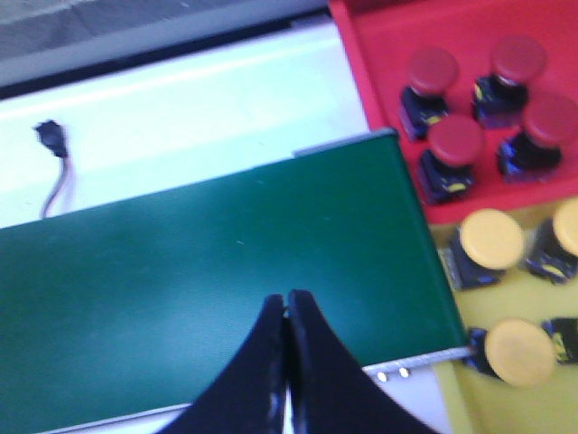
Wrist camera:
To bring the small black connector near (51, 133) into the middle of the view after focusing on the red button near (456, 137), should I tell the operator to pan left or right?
left
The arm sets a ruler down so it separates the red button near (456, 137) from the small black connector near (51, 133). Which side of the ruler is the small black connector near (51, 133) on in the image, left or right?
left
